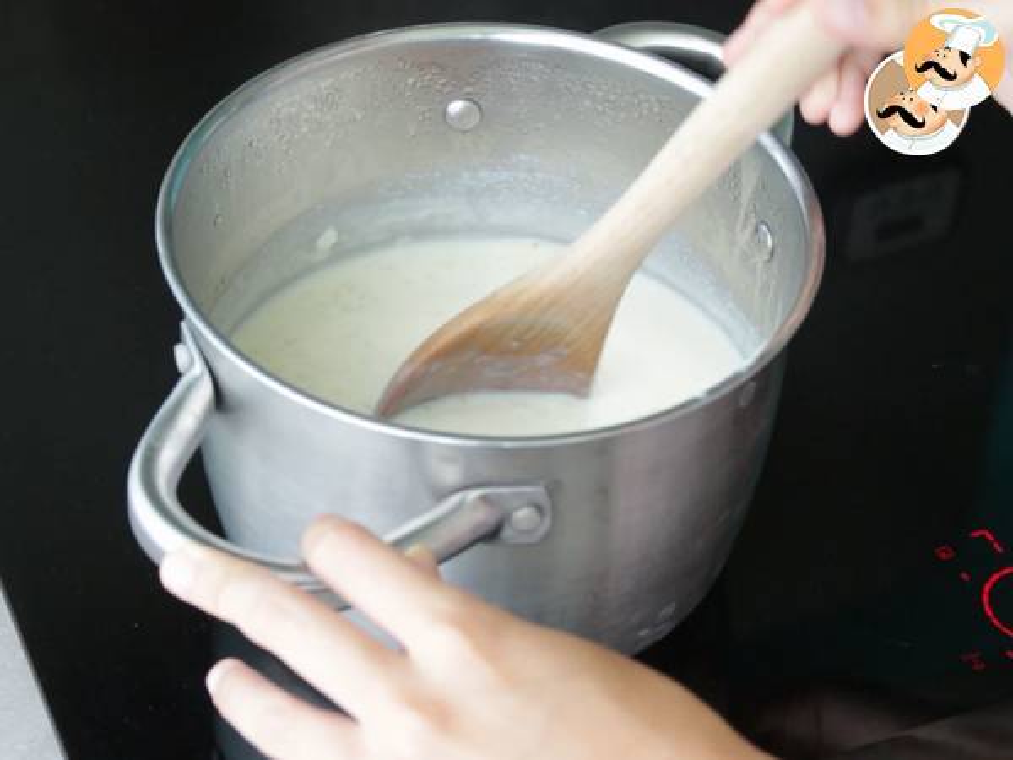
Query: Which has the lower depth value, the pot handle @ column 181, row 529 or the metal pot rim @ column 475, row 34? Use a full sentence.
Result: Depth-wise, of the pot handle @ column 181, row 529 and the metal pot rim @ column 475, row 34, the nearer is the pot handle.
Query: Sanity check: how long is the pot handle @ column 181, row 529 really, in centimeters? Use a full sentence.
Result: The length of the pot handle @ column 181, row 529 is about 11.1 cm.
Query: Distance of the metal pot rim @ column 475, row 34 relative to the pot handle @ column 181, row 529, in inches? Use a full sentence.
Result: The distance separating the pot handle @ column 181, row 529 and the metal pot rim @ column 475, row 34 is roughly 9.0 in.
